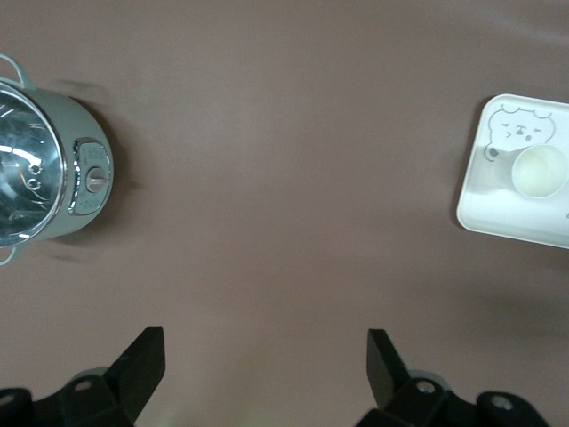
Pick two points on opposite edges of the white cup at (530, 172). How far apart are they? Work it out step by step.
Actual size ≈ 7.2 cm
Endpoints: (525, 148), (536, 197)
Size in pixels = sqrt((536 - 525)^2 + (197 - 148)^2) = 50 px
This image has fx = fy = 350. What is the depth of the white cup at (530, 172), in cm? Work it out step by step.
Depth = focal length * actual size / size in pixels = 350 * 7.2 / 50 = 50.4 cm
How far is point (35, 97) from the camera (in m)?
0.48
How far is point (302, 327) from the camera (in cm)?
62.9
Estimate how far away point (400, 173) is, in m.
0.57
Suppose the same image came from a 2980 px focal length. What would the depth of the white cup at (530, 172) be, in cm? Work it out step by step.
Depth = focal length * actual size / size in pixels = 2980 * 7.2 / 50 = 429.1 cm
